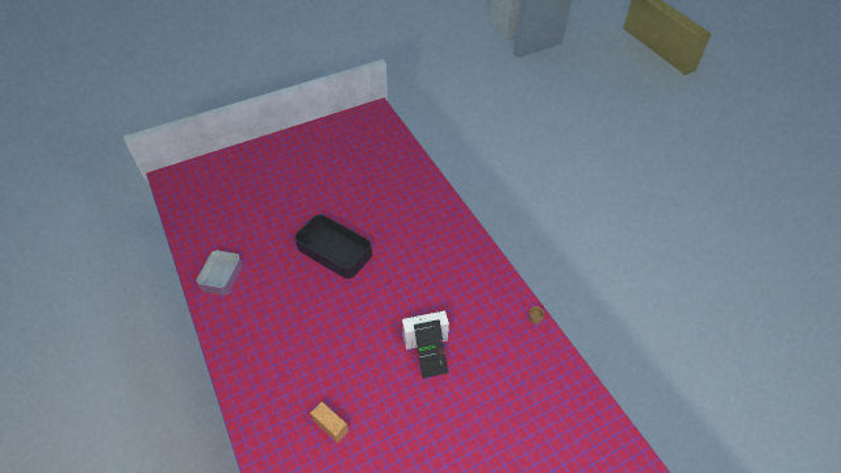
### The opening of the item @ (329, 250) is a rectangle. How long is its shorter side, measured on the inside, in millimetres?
89

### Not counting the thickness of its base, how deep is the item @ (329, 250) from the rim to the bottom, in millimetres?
36

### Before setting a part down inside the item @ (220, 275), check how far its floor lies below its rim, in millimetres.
27

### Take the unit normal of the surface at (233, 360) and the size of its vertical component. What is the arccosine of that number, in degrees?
0

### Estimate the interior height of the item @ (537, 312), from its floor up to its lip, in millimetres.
18

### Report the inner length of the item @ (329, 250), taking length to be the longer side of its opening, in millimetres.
159

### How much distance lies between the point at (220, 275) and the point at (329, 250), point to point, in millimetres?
245

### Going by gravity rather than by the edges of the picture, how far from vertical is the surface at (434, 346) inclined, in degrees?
44

